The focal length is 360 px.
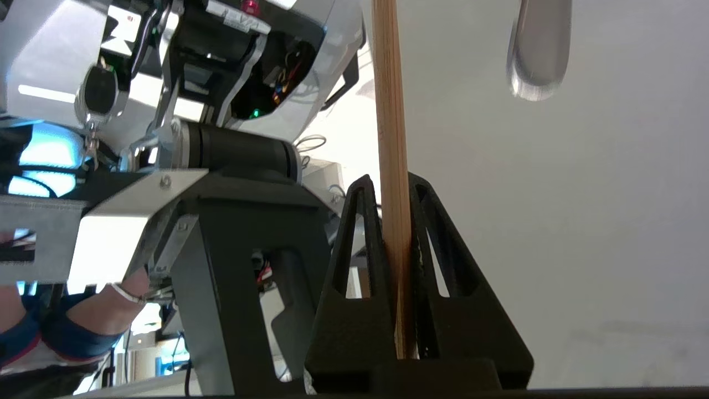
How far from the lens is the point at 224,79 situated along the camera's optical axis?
2.323 ft

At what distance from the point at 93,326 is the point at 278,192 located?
1.24 meters

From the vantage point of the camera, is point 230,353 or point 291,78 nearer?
point 230,353

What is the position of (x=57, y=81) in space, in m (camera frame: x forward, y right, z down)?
(0.616, -0.519, -0.215)

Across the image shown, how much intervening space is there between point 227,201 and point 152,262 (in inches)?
5.00

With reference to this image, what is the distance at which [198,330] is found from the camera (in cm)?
36.7

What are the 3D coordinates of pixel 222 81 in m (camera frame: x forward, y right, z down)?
(0.710, -0.266, -0.247)

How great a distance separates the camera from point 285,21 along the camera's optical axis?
0.57 m

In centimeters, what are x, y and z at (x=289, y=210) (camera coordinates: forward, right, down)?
(44.9, -8.3, 0.7)

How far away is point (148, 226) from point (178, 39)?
426 mm

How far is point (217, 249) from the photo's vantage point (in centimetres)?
36.1

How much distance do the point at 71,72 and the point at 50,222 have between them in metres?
0.44

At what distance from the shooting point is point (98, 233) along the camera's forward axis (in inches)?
13.23

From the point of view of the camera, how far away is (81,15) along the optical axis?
0.51 m

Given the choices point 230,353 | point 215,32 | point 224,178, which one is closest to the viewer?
point 230,353

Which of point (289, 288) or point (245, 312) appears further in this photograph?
point (289, 288)

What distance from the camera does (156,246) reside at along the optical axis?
0.41m

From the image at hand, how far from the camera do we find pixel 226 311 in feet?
1.09

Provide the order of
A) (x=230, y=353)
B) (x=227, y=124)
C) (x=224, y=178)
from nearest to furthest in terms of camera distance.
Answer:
(x=230, y=353) → (x=224, y=178) → (x=227, y=124)

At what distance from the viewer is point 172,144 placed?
0.45 m

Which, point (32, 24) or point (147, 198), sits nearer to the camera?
point (147, 198)

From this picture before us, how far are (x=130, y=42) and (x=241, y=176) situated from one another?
0.40m

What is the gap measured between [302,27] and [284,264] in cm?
39.4
